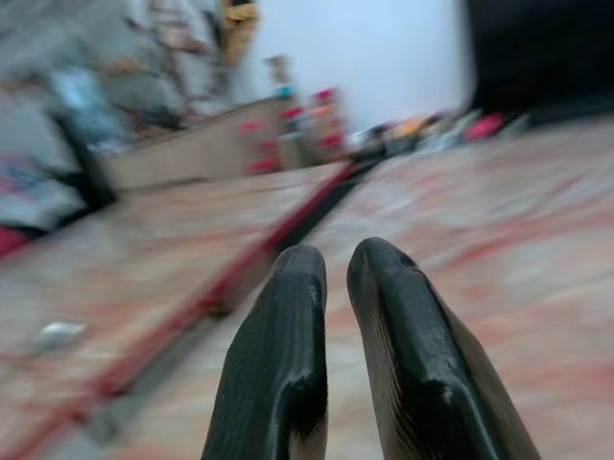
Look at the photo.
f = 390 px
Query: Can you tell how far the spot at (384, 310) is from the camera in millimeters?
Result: ~69 mm
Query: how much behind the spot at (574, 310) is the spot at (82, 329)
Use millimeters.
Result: ~214 mm
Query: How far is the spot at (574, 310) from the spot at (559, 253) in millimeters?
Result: ~90 mm
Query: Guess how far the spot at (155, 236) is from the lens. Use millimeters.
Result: ~894 mm
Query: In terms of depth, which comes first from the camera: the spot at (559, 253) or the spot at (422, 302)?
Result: the spot at (422, 302)
